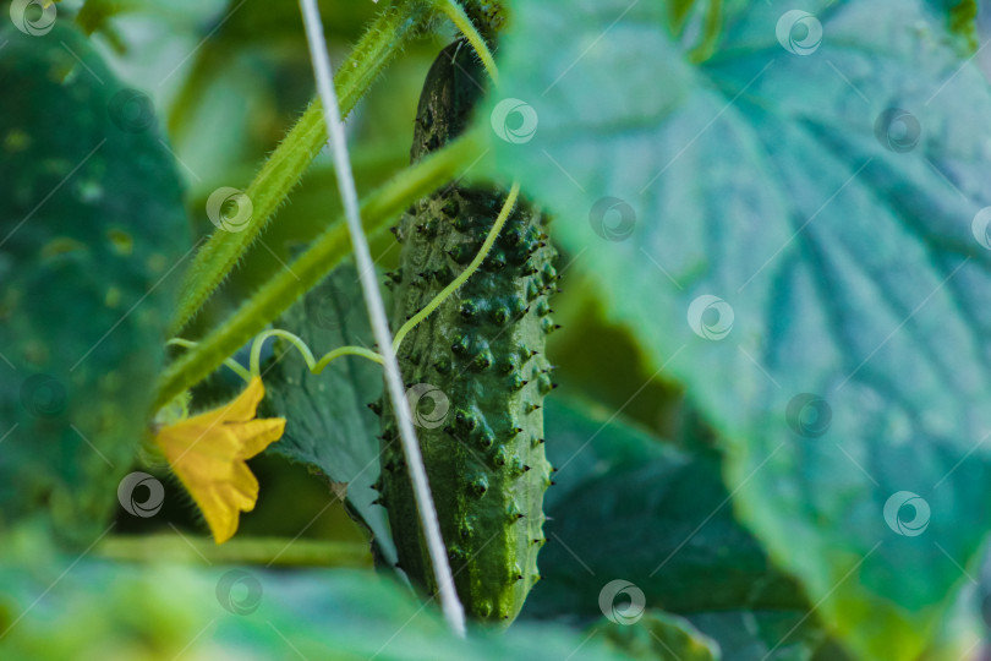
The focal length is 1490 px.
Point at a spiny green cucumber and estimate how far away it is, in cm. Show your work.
Location: (470, 369)
Opposite edges: (460, 41), (480, 618)
Size in the image = sqrt((480 - 460)**2 + (618 - 41)**2) = 577 px
Physical size ~ 11.8 cm
Depth = focal length * physical size / size in the image = 1490 * 11.8 / 577 = 30.5 cm
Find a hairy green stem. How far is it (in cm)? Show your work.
Location: (317, 263)
Opposite edges: (155, 400), (476, 134)
Size in the image = sqrt((476 - 155)**2 + (400 - 134)**2) = 417 px
Physical size ~ 8.0 cm
Depth = focal length * physical size / size in the image = 1490 * 8.0 / 417 = 28.6 cm
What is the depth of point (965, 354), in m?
0.265
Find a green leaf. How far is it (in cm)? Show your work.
Location: (333, 395)
Opposite edges: (313, 288), (389, 562)
Size in the image = sqrt((389 - 313)**2 + (562 - 288)**2) = 284 px
Physical size ~ 6.8 cm
Depth = focal length * physical size / size in the image = 1490 * 6.8 / 284 = 35.7 cm
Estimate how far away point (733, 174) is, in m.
0.258
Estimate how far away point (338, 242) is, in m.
0.282
